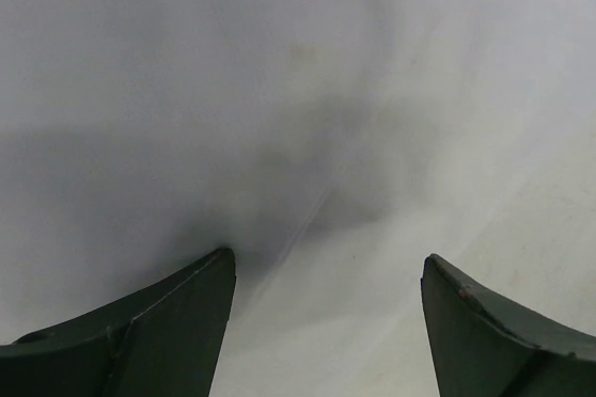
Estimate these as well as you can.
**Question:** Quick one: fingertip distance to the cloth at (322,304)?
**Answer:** approximately 4.3 centimetres

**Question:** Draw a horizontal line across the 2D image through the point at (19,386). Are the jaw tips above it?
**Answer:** yes

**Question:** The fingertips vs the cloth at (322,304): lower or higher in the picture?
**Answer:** higher

